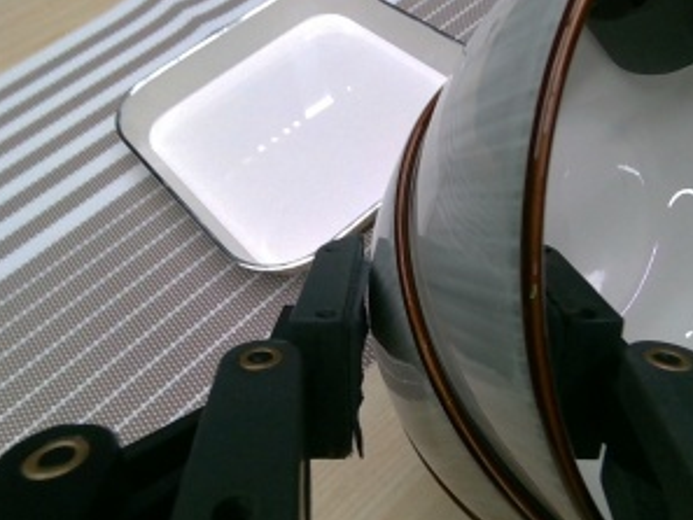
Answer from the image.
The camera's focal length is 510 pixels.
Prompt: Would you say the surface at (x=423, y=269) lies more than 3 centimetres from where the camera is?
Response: yes

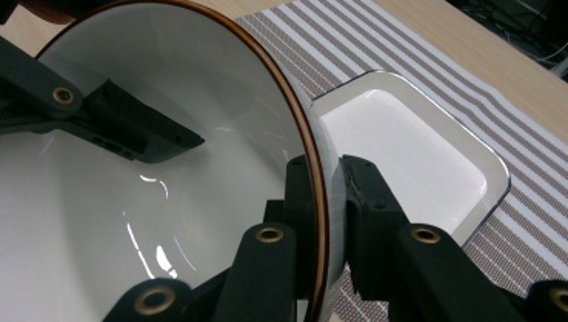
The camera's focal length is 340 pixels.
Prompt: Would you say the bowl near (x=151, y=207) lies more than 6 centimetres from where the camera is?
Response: yes

